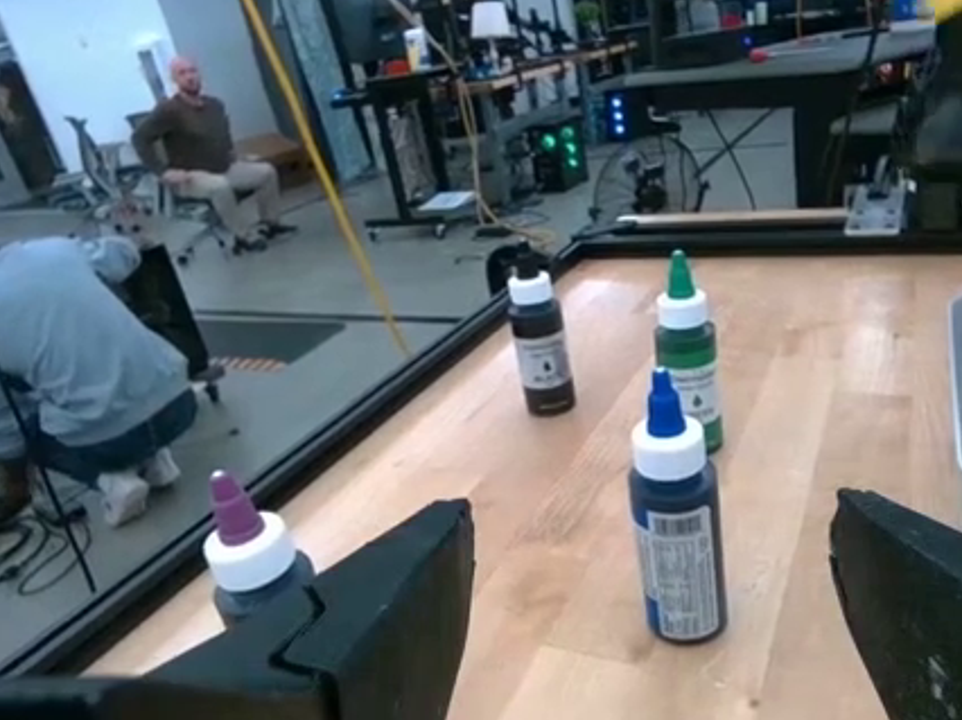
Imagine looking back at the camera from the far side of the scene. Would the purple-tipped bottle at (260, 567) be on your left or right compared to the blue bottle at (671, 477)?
right

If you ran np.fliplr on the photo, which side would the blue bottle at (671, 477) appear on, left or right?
left

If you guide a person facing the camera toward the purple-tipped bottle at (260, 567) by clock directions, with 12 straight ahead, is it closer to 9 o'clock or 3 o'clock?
3 o'clock

